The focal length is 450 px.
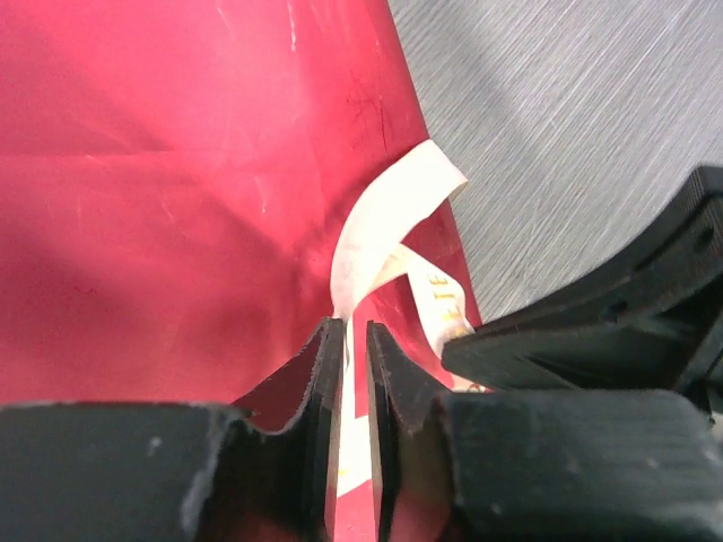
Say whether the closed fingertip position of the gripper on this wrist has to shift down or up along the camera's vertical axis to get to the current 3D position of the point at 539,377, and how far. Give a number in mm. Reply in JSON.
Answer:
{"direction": "down", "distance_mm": 23}

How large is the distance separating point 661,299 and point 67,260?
0.181m

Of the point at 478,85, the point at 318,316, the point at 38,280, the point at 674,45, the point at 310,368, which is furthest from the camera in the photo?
the point at 674,45

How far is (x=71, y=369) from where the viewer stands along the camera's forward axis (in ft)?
0.490

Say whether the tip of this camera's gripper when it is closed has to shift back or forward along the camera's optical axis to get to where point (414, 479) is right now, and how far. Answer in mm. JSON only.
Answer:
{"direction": "back", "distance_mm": 100}

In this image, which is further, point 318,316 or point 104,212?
point 318,316

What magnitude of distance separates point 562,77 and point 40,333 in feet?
0.955

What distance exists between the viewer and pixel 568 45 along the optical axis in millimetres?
263

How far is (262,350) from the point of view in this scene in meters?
0.180

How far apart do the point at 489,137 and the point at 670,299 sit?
5.99 inches

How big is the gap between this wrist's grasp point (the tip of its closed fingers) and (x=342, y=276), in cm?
3.2

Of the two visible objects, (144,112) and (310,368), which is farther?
(144,112)

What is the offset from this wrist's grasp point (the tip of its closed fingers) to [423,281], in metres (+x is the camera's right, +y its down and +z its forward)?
(0.029, -0.015, 0.040)

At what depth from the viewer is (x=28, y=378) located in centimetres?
14.5

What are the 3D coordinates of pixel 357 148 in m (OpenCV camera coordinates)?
(-0.002, -0.049, 0.175)

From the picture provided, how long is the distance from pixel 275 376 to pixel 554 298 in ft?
0.398

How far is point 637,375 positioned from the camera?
0.504 feet

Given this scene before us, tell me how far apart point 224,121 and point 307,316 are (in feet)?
0.266

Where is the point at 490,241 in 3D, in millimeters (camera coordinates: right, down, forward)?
(77, -19, 265)

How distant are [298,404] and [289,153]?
4.44 inches

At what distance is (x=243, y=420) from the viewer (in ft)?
0.116

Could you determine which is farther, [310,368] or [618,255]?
[618,255]

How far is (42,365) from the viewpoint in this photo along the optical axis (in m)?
0.146

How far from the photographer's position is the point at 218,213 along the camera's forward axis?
161mm

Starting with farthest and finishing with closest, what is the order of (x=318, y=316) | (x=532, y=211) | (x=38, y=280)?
(x=532, y=211) > (x=318, y=316) > (x=38, y=280)

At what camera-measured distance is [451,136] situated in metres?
0.236

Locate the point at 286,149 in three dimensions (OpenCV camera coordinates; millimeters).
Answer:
(-28, -46, 165)
